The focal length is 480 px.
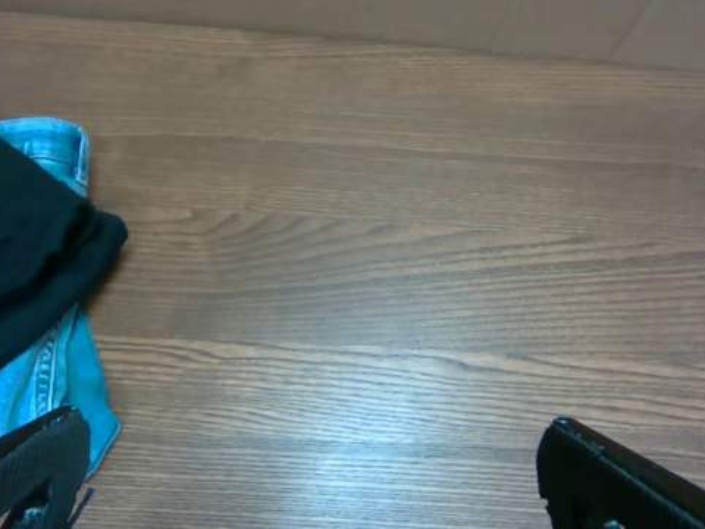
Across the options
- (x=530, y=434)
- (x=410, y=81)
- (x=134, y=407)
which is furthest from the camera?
(x=410, y=81)

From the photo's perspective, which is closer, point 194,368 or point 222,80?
point 194,368

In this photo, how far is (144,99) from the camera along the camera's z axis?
0.474 m

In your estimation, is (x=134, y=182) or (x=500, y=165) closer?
(x=134, y=182)

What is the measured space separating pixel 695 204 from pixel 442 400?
13.87 inches

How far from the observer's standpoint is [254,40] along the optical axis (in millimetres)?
538

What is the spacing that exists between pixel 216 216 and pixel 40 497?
0.359 metres

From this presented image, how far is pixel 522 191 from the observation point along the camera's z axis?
48.4 centimetres

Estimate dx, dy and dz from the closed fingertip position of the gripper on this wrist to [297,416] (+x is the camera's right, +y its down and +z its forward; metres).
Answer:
(-0.033, 0.079, 0.256)

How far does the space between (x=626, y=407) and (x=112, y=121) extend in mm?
526

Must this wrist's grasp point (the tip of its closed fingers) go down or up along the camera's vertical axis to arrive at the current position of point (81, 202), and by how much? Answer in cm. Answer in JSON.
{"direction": "up", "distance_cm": 7.6}

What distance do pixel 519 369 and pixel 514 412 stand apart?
0.117 ft

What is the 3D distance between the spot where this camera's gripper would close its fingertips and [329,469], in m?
0.267

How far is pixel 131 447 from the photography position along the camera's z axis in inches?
12.72

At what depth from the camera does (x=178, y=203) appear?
16.60 inches

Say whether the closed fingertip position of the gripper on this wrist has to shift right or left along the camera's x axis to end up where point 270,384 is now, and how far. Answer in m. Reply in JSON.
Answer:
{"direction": "left", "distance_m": 0.054}

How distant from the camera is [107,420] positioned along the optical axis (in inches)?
12.05

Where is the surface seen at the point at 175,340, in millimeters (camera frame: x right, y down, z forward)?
(-138, 59, 363)

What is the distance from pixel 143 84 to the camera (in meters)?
0.484

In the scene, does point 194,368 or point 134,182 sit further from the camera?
point 134,182

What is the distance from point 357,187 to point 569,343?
0.755ft

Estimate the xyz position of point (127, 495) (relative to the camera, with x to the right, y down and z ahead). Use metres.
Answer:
(-0.152, 0.156, 0.309)

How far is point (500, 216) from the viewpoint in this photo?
1.530 ft

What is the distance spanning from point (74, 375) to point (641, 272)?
1.602 feet

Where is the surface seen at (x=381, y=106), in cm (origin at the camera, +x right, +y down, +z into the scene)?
(3.0, -16.9, 51.4)

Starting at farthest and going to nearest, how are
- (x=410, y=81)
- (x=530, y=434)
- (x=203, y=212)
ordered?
(x=410, y=81), (x=203, y=212), (x=530, y=434)

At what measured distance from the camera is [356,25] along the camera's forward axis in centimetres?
54.5
